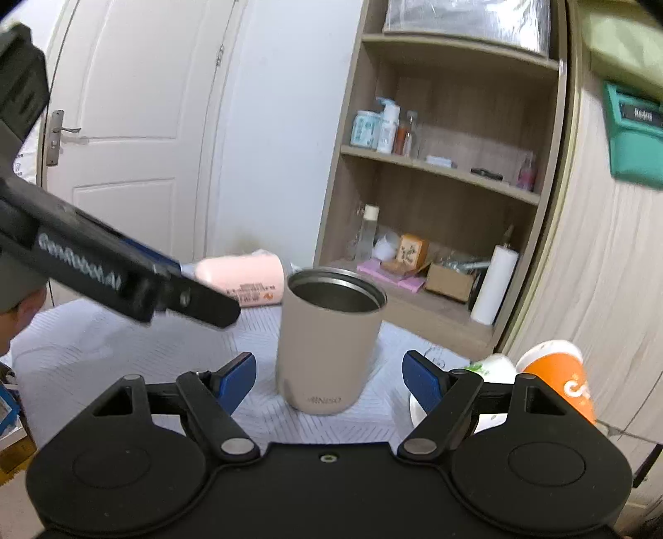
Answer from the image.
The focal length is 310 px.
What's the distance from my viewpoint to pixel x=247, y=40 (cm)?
106.6 cm
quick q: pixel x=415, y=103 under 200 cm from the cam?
Yes
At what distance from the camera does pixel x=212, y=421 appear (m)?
0.063 m
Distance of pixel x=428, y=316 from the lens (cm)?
64.8 cm
